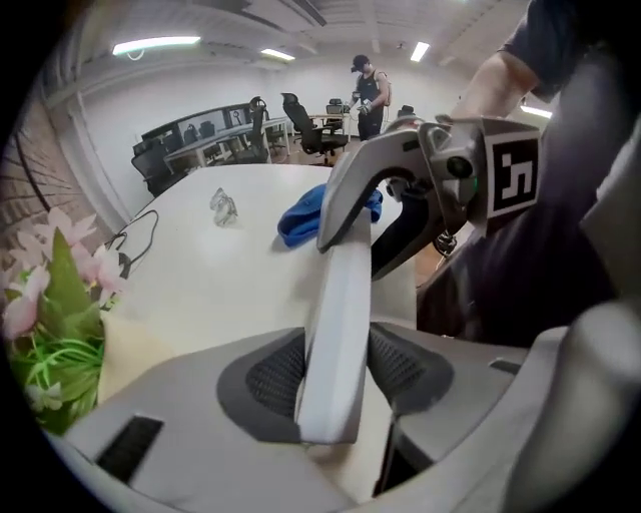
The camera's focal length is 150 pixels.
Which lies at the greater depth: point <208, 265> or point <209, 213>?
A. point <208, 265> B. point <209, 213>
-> B. point <209, 213>
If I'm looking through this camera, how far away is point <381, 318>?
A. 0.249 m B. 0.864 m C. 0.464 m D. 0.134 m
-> D. 0.134 m
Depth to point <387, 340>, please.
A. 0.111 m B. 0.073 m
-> B. 0.073 m
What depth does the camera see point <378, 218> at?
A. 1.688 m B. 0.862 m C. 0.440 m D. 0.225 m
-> D. 0.225 m
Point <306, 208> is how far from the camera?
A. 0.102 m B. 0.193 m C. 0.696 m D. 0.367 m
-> B. 0.193 m
